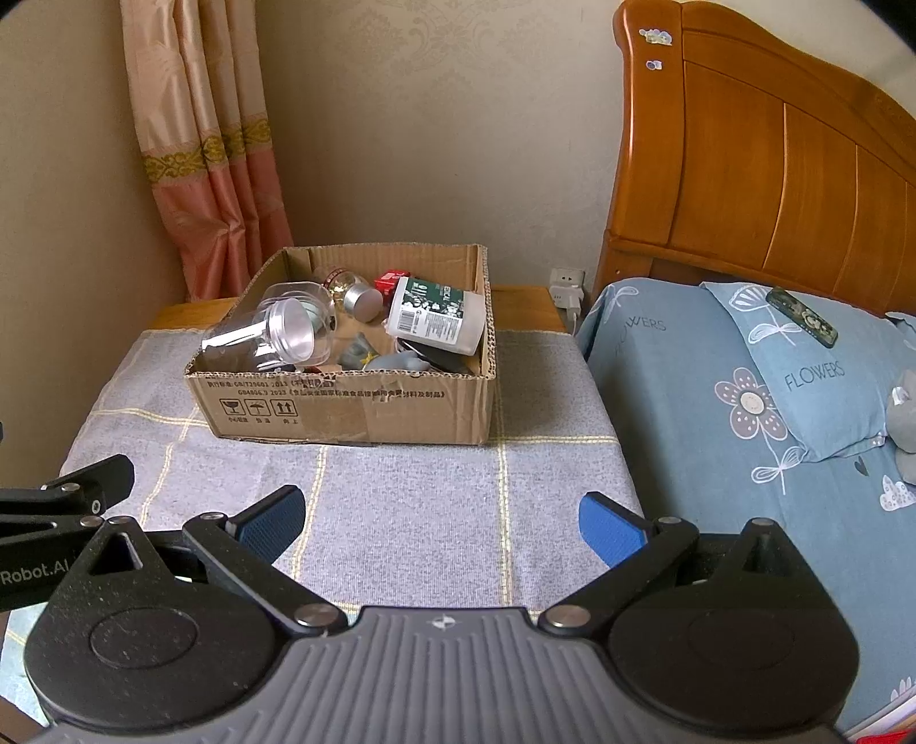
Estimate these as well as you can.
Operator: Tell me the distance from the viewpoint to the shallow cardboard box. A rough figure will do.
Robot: Looks like 307 mm.
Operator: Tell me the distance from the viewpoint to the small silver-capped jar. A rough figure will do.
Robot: Looks like 429 mm.
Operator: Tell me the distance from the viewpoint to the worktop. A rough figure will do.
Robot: Looks like 304 mm.
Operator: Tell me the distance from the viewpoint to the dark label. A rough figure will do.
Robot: Looks like 361 mm.
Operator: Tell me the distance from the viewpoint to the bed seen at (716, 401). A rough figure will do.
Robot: Looks like 534 mm.
